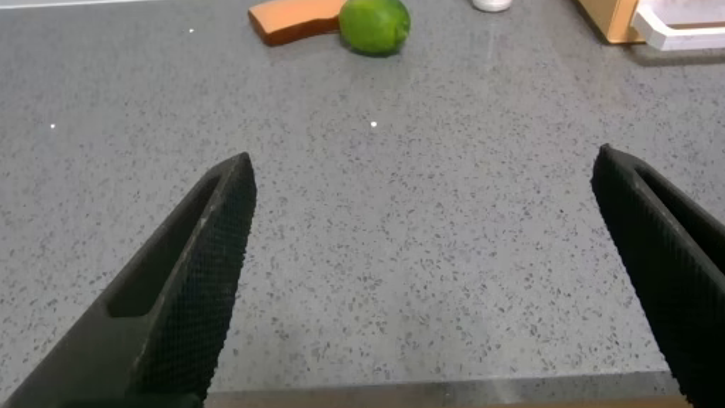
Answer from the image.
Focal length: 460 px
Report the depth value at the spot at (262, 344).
The camera is separated from the spot at (262, 344) by 28.0 cm.

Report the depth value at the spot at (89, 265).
The camera is separated from the spot at (89, 265) by 33.2 cm.

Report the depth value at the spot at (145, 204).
The camera is separated from the spot at (145, 204) by 36.9 cm.

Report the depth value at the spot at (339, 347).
The camera is separated from the spot at (339, 347) by 27.5 cm.

